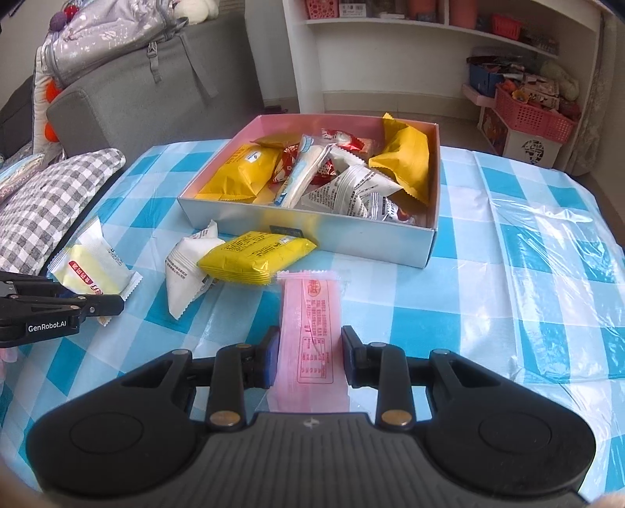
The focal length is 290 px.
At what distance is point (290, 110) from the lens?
1.15m

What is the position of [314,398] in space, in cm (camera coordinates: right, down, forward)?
(0.2, 5.6, 11.3)

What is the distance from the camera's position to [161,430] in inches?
1.87

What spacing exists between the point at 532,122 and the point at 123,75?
114.1cm

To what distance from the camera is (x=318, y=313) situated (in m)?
0.14

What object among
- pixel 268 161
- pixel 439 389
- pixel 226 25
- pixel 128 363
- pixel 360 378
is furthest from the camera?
pixel 226 25

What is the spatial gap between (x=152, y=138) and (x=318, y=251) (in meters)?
0.54

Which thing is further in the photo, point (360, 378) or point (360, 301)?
point (360, 301)

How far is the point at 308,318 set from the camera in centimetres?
13.8

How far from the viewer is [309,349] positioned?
0.418 ft

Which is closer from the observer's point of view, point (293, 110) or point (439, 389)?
point (439, 389)

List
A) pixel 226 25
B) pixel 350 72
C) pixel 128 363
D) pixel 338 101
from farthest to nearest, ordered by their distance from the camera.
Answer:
pixel 338 101, pixel 350 72, pixel 226 25, pixel 128 363

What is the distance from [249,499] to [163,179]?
44.6cm

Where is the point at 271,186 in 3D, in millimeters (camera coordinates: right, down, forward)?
(-45, -93, 333)

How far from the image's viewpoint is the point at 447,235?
259 millimetres

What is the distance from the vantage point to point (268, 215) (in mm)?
253

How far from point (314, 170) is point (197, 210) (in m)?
0.13

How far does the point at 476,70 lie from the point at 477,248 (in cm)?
106.4

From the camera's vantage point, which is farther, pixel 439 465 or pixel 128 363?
pixel 128 363

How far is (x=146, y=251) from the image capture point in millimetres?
301

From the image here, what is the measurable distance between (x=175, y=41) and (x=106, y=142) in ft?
1.11

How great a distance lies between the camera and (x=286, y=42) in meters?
0.92

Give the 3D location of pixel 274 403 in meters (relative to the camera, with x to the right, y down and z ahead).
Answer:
(-0.015, 0.058, 0.111)
